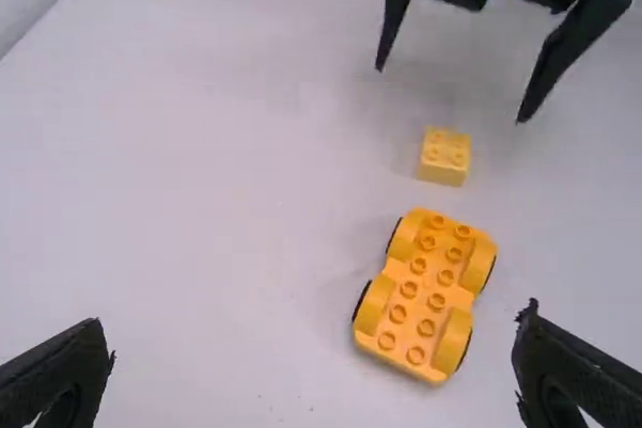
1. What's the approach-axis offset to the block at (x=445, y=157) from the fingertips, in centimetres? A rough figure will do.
20 centimetres.
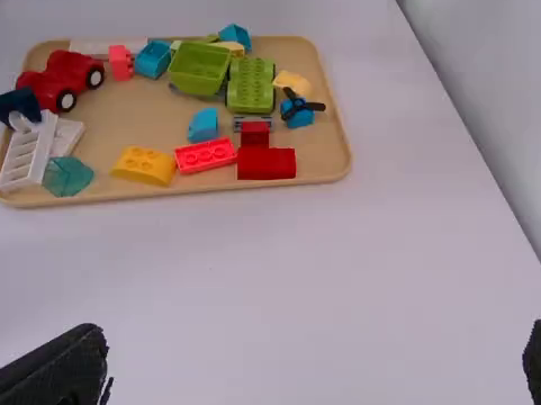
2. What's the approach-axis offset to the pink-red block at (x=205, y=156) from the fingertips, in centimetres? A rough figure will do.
38 centimetres.
